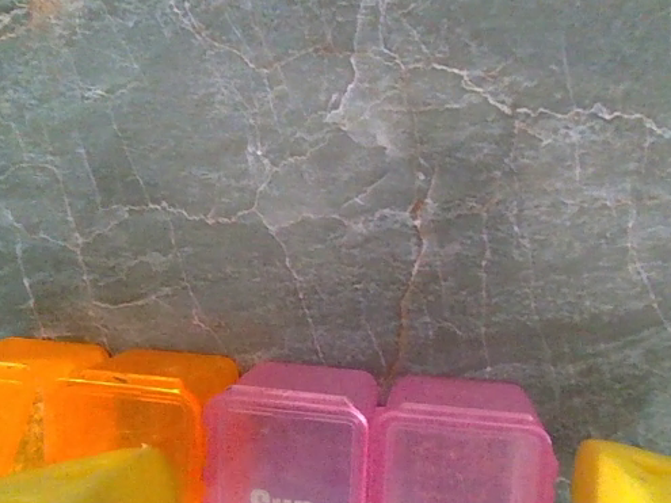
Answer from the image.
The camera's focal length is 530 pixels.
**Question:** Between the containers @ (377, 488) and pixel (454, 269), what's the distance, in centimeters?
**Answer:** ~4.2 centimeters

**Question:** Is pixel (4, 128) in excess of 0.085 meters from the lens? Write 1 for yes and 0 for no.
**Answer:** 1

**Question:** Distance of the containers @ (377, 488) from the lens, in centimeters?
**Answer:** ~8.5 centimeters

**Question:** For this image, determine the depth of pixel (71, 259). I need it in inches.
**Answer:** ~4.6 inches

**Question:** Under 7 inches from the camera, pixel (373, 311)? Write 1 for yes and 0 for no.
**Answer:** 1

